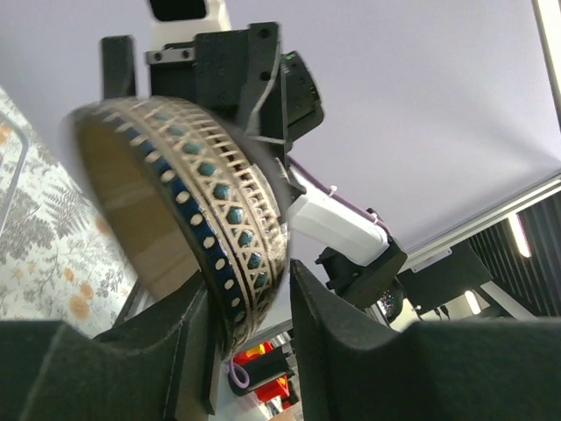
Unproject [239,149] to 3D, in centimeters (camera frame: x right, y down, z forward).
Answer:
(-1.5, -2.2, 13.7)

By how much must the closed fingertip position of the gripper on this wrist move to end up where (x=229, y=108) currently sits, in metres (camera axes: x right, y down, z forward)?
(-0.025, -0.091, 0.110)

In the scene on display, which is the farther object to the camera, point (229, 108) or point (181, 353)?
point (229, 108)

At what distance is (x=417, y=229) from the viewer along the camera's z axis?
0.908 metres

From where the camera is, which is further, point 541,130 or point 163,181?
point 541,130

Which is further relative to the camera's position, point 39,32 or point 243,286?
point 39,32

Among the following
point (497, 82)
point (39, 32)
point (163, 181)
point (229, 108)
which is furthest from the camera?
point (497, 82)

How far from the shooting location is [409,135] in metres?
0.824

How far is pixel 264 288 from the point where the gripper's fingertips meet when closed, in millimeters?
20

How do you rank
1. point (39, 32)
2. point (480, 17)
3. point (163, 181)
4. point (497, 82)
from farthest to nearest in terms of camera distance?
point (497, 82) > point (480, 17) > point (39, 32) > point (163, 181)

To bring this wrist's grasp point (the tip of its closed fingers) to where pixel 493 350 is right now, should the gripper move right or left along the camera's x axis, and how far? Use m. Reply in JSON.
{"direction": "right", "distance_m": 0.029}

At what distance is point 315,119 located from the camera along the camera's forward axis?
0.363 meters

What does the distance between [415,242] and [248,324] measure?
85.7 cm

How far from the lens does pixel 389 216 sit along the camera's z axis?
88.6 centimetres

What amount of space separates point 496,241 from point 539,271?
0.586m

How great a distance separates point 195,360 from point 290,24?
0.752m

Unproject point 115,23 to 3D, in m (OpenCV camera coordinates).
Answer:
(-0.312, -0.353, 0.692)

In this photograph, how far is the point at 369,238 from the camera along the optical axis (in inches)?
19.45

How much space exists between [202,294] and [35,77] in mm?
802

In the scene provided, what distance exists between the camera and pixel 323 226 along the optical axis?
0.456 meters

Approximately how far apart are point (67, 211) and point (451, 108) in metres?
0.786

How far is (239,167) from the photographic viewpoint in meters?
0.132

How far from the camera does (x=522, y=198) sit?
35.16 inches

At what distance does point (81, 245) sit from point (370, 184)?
0.598 metres

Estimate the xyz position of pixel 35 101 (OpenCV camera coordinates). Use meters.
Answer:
(-0.485, -0.216, 0.716)

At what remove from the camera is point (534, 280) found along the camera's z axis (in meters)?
3.630

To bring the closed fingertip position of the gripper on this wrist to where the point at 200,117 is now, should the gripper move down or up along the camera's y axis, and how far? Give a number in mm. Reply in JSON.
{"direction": "up", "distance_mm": 55}
